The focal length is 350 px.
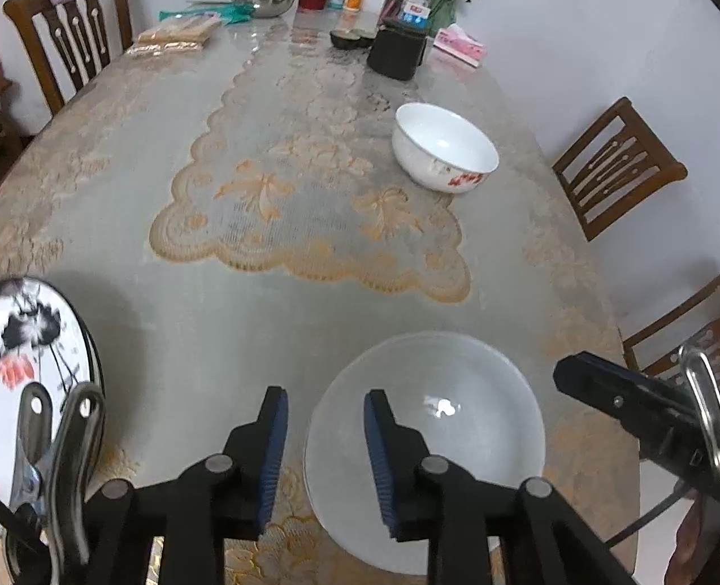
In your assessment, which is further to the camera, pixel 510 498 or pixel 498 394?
pixel 498 394

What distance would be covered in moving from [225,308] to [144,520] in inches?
7.95

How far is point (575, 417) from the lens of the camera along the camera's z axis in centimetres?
29.1

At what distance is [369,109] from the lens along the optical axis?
45.1 cm

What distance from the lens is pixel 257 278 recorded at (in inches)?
10.44

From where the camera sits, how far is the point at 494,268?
1.158 ft

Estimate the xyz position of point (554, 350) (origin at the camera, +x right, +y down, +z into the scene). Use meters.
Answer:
(0.209, 0.058, 0.324)

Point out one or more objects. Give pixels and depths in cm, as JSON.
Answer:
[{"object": "table", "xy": [236, 319], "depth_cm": 24.3}]

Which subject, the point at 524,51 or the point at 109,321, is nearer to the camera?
the point at 109,321

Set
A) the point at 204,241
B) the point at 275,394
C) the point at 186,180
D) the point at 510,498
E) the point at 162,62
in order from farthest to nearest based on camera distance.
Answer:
the point at 162,62 → the point at 186,180 → the point at 204,241 → the point at 275,394 → the point at 510,498

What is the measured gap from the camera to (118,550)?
4.1cm

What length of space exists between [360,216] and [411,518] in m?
0.295

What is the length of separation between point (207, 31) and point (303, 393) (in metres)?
0.640

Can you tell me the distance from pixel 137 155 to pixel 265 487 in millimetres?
370

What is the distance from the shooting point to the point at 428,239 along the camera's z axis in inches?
13.51

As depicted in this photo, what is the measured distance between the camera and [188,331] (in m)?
0.227

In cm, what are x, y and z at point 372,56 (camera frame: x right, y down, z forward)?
(3.3, -42.9, 52.4)

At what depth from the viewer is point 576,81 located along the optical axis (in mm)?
937
